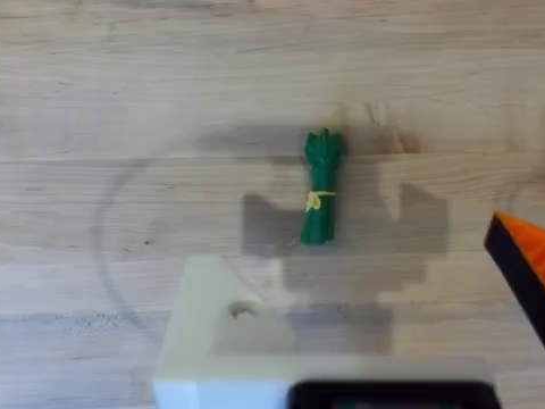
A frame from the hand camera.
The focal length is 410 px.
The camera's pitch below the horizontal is 86°.
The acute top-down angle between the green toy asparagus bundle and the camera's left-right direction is 88°.
